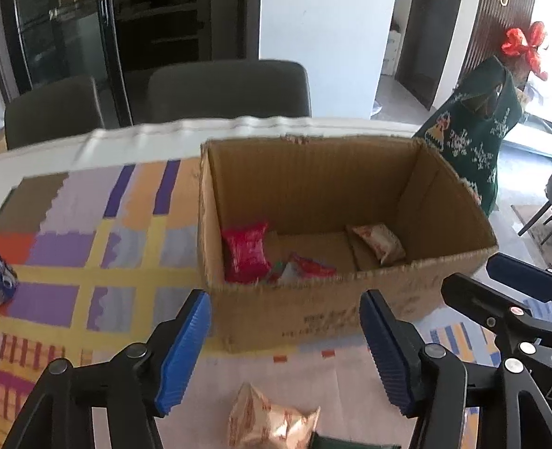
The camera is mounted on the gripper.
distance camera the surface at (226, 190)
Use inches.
11.2 inches.
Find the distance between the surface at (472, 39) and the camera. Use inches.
61.6 inches.
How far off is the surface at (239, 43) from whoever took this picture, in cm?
115.4 centimeters.
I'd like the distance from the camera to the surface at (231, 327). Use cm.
20.2 centimeters.
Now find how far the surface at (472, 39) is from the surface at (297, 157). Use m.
2.480 meters.
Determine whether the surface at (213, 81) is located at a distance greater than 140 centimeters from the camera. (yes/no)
No.
